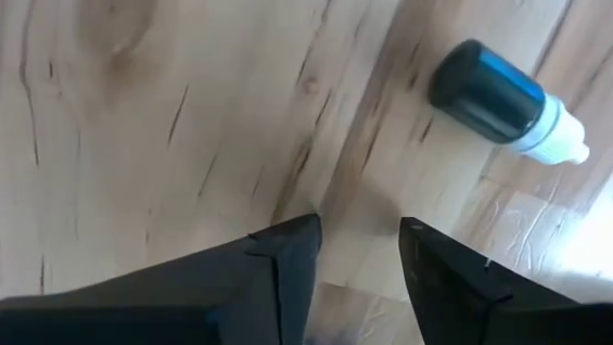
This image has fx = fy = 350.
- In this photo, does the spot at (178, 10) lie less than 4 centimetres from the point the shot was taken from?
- No.
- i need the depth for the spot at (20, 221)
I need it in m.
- 0.094 metres.
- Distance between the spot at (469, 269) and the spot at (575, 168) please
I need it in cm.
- 6.0 centimetres.
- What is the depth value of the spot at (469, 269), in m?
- 0.068 metres.
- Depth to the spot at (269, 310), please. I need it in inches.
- 2.2 inches.
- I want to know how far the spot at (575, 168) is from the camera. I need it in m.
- 0.099 metres.
